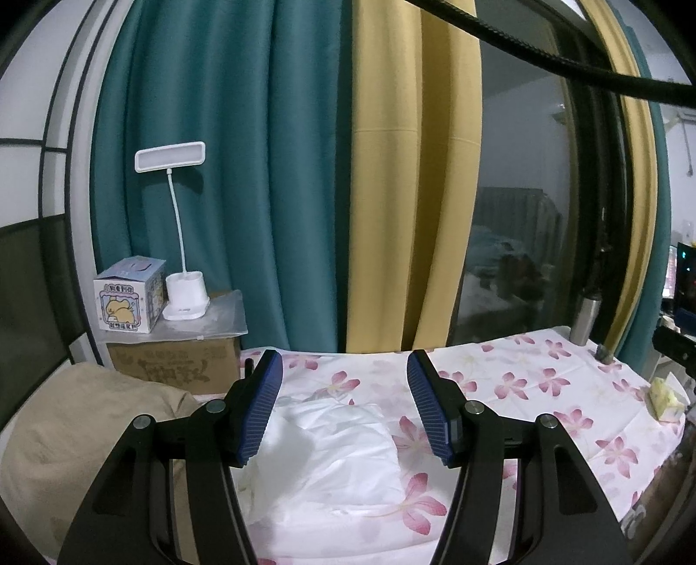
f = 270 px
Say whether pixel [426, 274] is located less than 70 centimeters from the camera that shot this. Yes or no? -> Yes
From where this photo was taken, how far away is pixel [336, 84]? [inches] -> 16.6 inches
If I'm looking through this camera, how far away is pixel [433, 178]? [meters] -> 0.467 meters
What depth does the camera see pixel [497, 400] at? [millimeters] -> 425 millimeters
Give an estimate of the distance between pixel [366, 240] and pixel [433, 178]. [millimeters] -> 183 millimeters
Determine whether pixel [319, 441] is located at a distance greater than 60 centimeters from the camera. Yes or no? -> No
